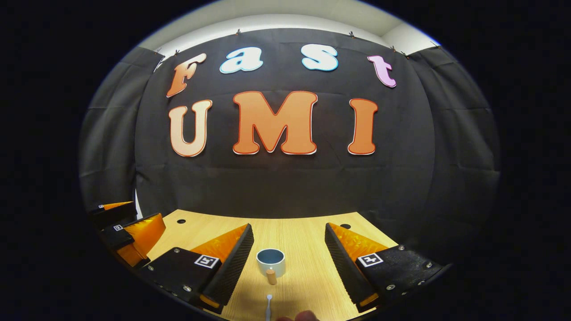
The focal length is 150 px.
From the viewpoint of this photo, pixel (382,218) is 70.2 centimetres away.
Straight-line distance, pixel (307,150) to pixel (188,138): 58.9 centimetres.
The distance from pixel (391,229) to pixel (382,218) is 17.0 centimetres.
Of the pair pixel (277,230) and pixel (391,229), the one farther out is pixel (391,229).
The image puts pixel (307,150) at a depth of 61.6 centimetres.
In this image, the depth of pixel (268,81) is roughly 54.5 centimetres.
